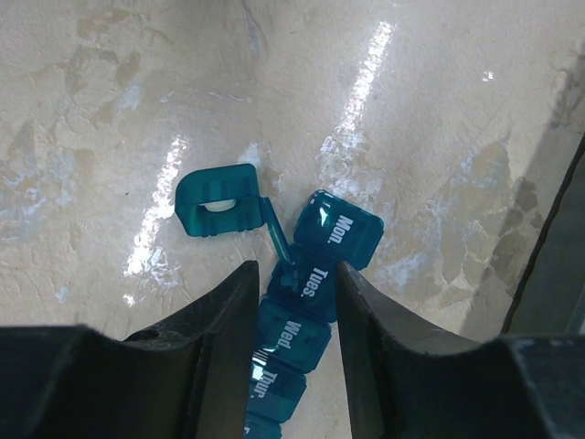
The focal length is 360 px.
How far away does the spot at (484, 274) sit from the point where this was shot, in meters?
0.206 meters.
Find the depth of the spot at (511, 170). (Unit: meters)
0.202 meters.
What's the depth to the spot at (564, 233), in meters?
0.182 meters.
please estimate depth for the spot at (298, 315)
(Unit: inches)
6.9 inches.
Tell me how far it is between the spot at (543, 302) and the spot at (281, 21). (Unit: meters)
0.194 meters.
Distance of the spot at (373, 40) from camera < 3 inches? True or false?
False.
